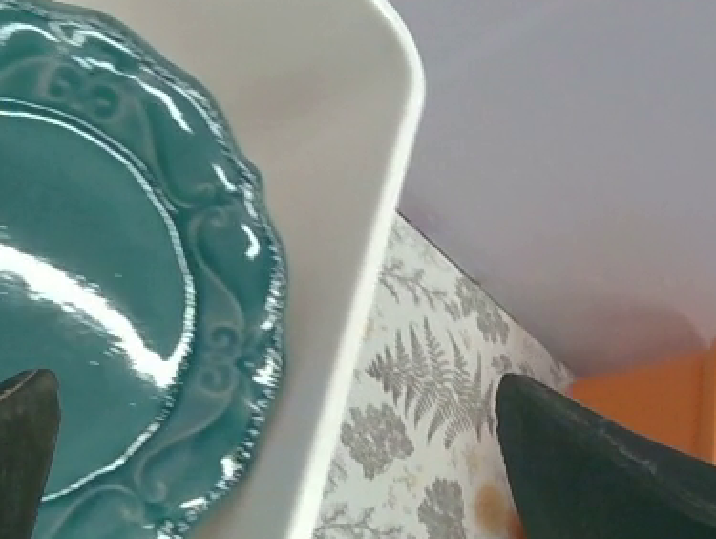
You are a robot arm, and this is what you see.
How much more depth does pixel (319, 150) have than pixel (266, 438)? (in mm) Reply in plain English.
by 106 mm
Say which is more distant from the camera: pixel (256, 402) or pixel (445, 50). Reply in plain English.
It's pixel (445, 50).
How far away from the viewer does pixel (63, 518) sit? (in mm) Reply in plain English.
Around 236 mm.
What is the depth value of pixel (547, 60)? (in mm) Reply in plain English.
That's 496 mm.
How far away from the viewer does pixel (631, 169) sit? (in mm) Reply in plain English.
Roughly 553 mm.
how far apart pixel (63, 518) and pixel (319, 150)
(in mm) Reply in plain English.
Looks like 228 mm.
